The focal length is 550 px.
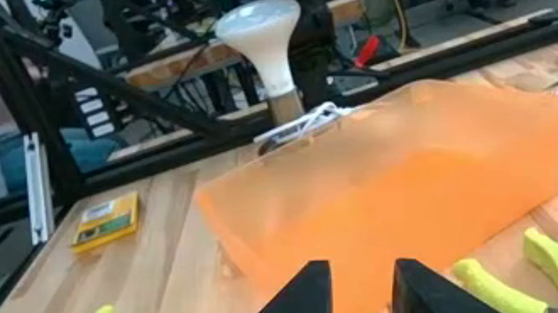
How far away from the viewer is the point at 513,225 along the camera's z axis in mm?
386

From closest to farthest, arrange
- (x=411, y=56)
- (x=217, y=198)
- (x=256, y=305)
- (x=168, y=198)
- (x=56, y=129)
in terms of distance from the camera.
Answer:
(x=256, y=305)
(x=217, y=198)
(x=168, y=198)
(x=56, y=129)
(x=411, y=56)

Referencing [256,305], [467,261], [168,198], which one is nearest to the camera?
[467,261]

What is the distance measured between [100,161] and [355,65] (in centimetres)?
39.8

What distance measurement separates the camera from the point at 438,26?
4282mm

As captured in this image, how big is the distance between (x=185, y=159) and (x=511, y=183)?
486 millimetres

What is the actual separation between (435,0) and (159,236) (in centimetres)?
444.7

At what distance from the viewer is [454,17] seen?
14.325 ft

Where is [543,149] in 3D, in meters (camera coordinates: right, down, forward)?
(0.187, -0.005, 0.381)

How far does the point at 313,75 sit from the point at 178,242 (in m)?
0.301

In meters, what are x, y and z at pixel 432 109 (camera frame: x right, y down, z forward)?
(0.149, -0.045, 0.535)

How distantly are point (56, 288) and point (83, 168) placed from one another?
0.295m

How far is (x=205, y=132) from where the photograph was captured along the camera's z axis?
763 millimetres

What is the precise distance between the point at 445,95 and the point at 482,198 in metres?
0.165

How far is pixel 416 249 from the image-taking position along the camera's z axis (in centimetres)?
35.7

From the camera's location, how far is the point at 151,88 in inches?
71.07

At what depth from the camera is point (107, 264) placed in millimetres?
559

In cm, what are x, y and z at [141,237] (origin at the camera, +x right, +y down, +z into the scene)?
(-14.4, 8.7, 59.4)

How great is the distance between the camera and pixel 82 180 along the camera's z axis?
0.784 metres

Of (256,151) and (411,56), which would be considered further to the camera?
(411,56)

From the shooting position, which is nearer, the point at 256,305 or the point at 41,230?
the point at 256,305

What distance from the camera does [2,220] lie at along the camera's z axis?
81.0 centimetres
